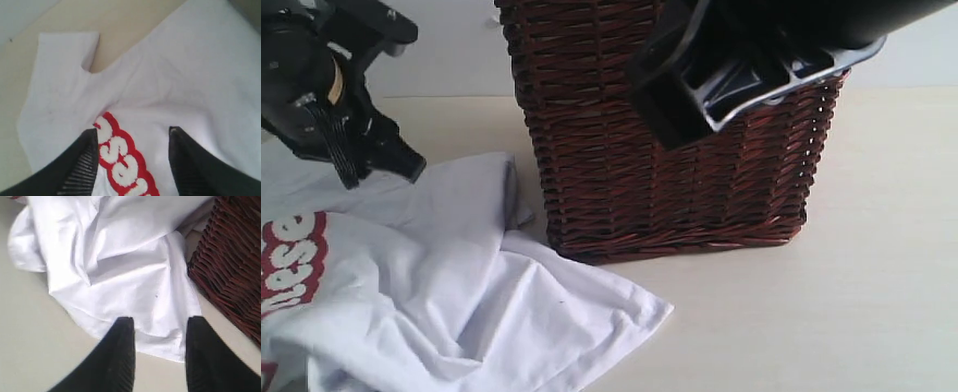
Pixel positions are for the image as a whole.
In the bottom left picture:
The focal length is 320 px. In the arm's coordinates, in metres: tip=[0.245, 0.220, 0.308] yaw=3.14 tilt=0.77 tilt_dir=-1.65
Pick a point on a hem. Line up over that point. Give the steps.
Hem: pixel (147, 332)
Spot straight below the gripper: (134, 376)
Offset right in the image: about 0.015 m
Offset up in the image: about 0.057 m
Image right, in the arm's axes = (cos(yaw), sin(yaw)) = (cos(3.14), sin(3.14)) = (-1.000, 0.002)
Image up, in the arm's axes = (-sin(yaw), cos(yaw)) = (-0.002, -1.000)
Move = offset right * image right + offset up * image up = 0.015 * (-1.000, 0.002) + 0.057 * (-0.002, -1.000) = (-0.015, -0.057) m
New position = tip + move = (0.245, 0.220) + (-0.015, -0.057) = (0.230, 0.163) m
Distance to move = sqrt((-0.015)^2 + (-0.057)^2) = 0.059 m
Lined up already (within 0.02 m)? 0.059 >= 0.02, so no
